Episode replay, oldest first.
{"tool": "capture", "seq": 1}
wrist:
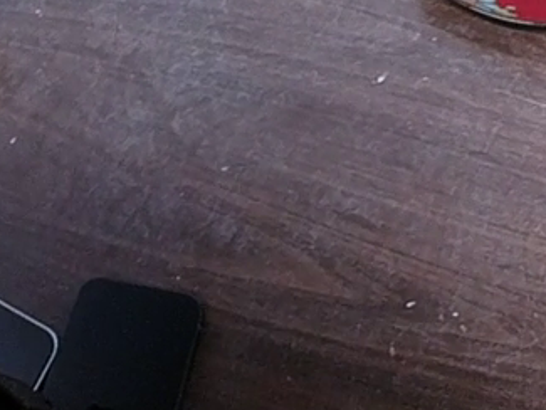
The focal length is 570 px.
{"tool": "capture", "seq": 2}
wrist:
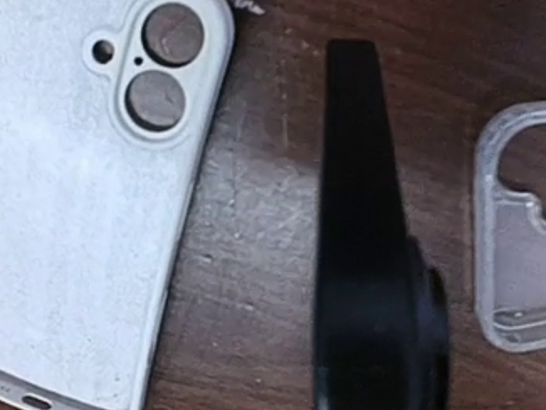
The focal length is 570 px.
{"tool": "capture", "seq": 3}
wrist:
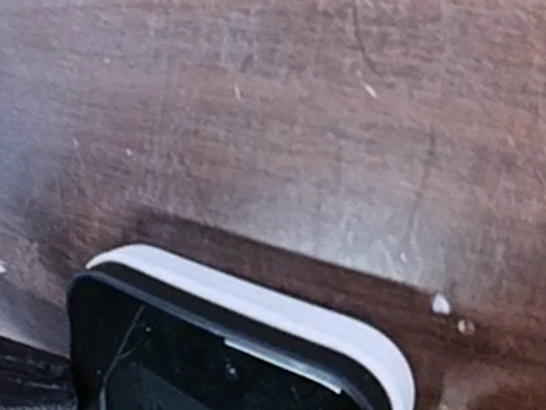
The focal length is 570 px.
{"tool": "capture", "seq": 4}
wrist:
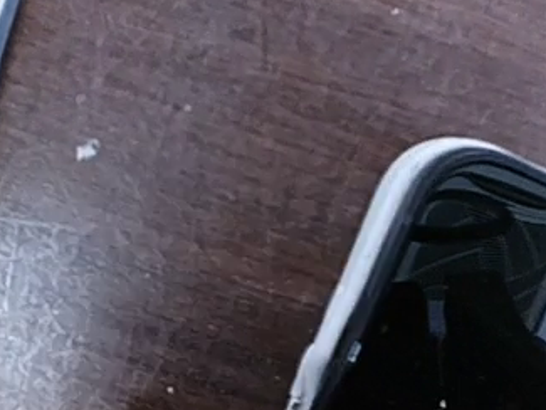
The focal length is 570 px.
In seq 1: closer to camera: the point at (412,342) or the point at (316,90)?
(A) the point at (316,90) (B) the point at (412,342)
(B)
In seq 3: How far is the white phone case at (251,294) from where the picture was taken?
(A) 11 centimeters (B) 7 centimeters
(A)
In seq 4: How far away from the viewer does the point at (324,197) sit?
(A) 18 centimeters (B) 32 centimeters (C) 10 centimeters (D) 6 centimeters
(C)
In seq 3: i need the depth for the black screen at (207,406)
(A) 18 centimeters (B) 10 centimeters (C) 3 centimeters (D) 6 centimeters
(B)
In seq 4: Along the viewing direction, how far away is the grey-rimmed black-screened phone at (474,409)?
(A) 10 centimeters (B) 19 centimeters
(A)
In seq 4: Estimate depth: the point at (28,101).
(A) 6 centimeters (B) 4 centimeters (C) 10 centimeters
(C)
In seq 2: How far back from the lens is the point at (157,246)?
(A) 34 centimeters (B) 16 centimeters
(B)
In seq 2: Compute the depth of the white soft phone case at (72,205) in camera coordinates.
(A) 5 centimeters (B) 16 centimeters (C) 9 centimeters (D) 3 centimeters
(B)
